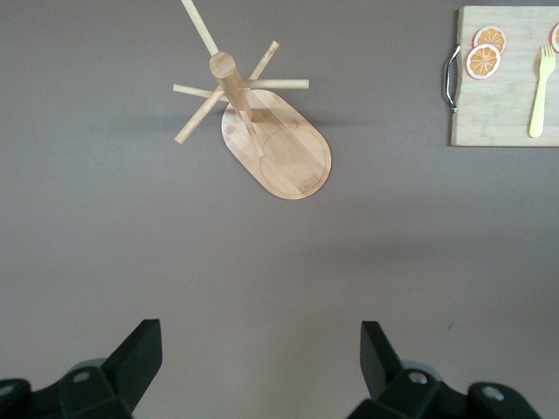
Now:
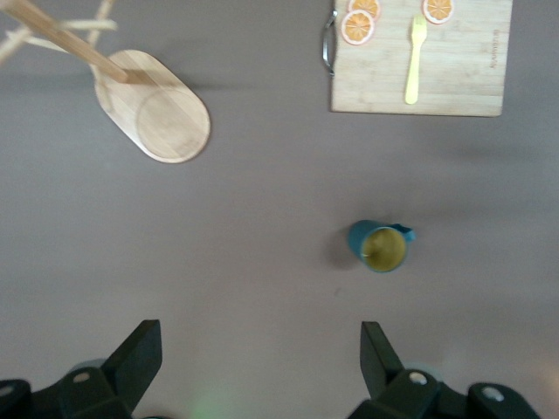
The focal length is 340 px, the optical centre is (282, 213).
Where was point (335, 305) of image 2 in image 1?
[449, 340]
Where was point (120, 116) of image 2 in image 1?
[244, 154]
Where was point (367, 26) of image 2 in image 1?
[493, 60]
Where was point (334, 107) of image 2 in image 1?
[455, 142]
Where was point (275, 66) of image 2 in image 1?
[396, 102]
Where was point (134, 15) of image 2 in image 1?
[260, 55]
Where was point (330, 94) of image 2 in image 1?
[451, 129]
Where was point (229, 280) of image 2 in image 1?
[343, 315]
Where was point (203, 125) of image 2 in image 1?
[325, 162]
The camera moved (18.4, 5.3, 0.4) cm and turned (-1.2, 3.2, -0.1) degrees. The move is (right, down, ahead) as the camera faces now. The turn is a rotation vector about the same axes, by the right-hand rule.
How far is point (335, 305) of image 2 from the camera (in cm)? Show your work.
In image 1: (449, 340)
Lens distortion: small
Corrected for the turn = (449, 340) rotated by (1.2, -3.2, 0.1) degrees = (425, 329)
Shift in x = 425 - 335 = 90 px
Pixels from centre = 425 - 282 = 143 px
Depth = (focal length · move right - pixels from centre · move ahead) / shift = (340 · 18.4 - 143 · 0.4) / 90 = (6256 - 57.2) / 90 = 6198.8 / 90 = 68.9 cm
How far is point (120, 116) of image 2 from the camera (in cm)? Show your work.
In image 1: (244, 154)
Lens distortion: small
Corrected for the turn = (244, 154) rotated by (1.2, -3.2, 0.1) degrees = (225, 146)
Shift in x = 225 - 120 = 105 px
Pixels from centre = 225 - 282 = -57 px
Depth = (focal length · move right - pixels from centre · move ahead) / shift = (340 · 18.4 - (-57) · 0.4) / 105 = (6256 - (-22.8)) / 105 = 6278.8 / 105 = 59.8 cm
